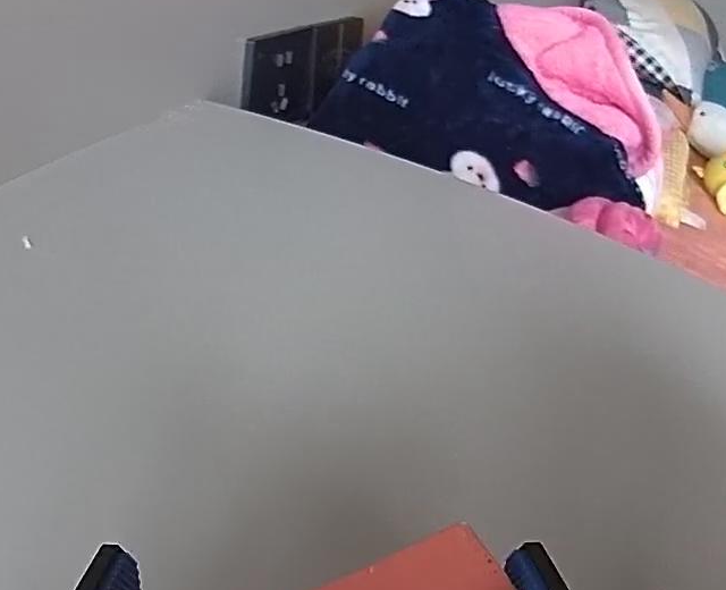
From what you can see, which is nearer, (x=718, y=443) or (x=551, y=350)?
(x=718, y=443)

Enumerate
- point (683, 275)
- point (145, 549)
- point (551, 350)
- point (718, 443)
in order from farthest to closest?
point (683, 275) > point (551, 350) > point (718, 443) > point (145, 549)

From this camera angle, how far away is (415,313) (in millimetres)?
290

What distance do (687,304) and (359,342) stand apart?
18.8 centimetres

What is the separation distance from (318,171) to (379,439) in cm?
20.6

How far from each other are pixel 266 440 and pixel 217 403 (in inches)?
0.92

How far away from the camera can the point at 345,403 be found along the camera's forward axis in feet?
0.782

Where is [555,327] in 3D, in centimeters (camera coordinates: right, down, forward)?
(8.5, 1.3, 30.1)

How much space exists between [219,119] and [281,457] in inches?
11.55

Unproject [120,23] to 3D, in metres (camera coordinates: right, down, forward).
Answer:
(-0.137, -0.164, 0.372)

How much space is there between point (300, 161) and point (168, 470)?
24.1 cm

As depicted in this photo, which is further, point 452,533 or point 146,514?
point 146,514

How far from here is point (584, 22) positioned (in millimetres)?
544

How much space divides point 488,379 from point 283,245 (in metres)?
0.116

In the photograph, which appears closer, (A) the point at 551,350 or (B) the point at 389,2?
(A) the point at 551,350

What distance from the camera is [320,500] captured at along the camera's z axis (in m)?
0.201

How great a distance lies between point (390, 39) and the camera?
55.1cm

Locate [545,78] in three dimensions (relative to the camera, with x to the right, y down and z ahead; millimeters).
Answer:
(148, -179, 540)

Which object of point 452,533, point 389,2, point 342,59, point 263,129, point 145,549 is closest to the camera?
point 452,533

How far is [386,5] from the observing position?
2.209 ft

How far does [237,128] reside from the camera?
43.7 cm

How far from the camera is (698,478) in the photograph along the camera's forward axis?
0.235 m

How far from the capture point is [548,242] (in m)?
0.368
